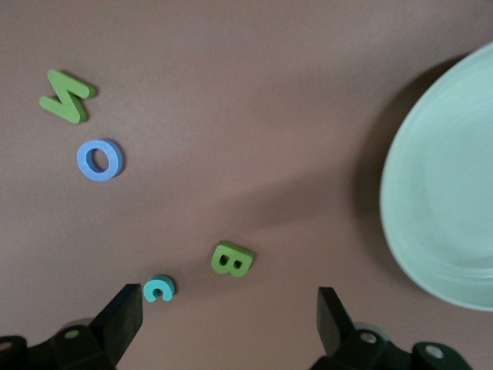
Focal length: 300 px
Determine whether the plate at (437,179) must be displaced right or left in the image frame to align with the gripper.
left
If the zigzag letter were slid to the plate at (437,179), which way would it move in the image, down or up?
down
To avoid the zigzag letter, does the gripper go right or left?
right
